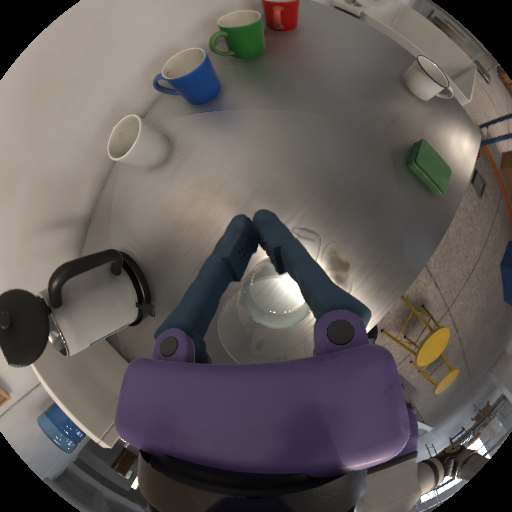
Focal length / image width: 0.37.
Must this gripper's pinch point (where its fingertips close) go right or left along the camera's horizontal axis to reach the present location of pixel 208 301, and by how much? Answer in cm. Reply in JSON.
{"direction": "left", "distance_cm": 2.3}

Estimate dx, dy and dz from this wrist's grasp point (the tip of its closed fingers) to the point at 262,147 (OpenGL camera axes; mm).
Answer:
(11, 155, -133)

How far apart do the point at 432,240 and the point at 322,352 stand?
392 millimetres

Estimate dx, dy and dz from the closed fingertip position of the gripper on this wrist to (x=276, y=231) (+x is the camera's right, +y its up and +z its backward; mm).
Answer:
(12, -6, 29)

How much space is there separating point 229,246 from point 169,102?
0.385m

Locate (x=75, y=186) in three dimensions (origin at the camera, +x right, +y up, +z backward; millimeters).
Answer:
(-378, 146, -241)

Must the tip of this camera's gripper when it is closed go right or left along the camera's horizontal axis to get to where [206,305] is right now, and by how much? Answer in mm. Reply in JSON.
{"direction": "left", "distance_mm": 24}

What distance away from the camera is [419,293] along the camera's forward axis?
1.115 metres

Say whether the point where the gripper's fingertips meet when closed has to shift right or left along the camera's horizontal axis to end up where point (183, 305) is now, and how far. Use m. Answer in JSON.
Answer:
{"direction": "left", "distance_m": 0.034}

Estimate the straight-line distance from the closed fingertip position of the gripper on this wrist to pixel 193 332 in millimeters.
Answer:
85

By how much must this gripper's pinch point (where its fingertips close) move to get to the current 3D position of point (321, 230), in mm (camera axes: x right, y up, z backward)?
(104, 20, -148)

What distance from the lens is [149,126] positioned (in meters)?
0.211

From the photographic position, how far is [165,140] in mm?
260

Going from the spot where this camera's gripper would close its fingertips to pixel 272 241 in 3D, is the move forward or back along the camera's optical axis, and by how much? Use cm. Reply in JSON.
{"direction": "back", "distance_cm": 3.5}

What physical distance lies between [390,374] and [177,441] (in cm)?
5.4

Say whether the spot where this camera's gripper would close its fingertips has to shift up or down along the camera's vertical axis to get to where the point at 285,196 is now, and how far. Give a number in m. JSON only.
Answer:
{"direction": "up", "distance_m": 0.073}

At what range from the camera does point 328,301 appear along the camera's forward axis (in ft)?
0.213

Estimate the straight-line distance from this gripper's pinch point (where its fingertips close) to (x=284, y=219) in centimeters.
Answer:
16.3

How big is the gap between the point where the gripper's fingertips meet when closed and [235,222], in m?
0.021

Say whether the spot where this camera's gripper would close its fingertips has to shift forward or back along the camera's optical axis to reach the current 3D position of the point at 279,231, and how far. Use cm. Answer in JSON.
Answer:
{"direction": "back", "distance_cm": 2.9}
